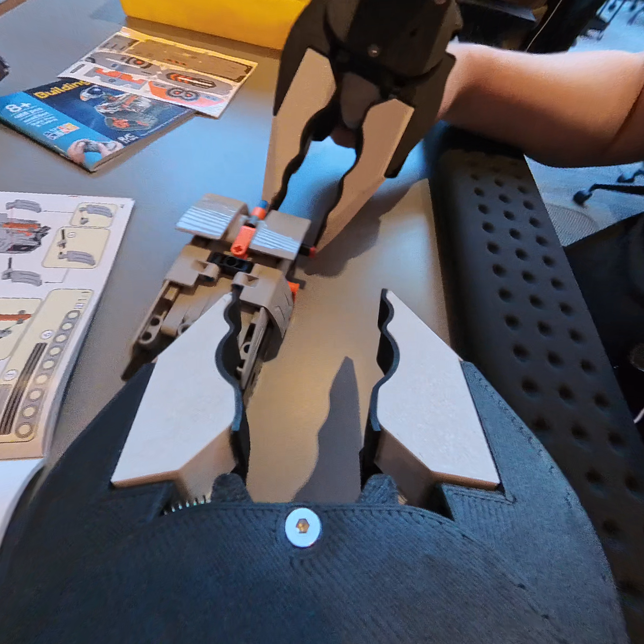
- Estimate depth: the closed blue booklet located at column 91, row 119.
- About 25.9cm from the camera.
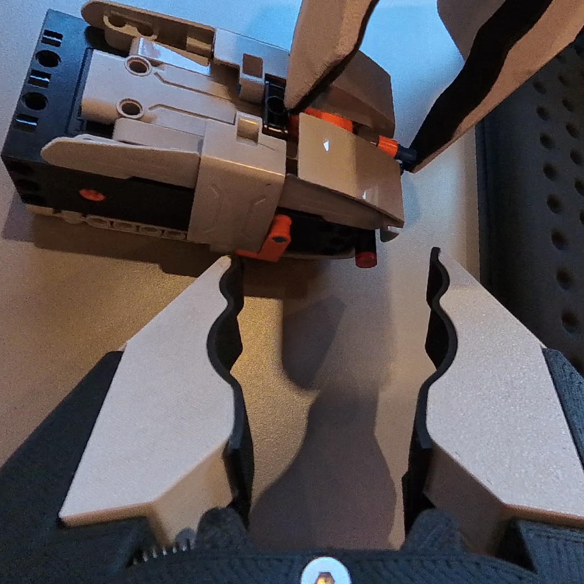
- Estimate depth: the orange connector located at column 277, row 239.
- About 13.9cm from the camera.
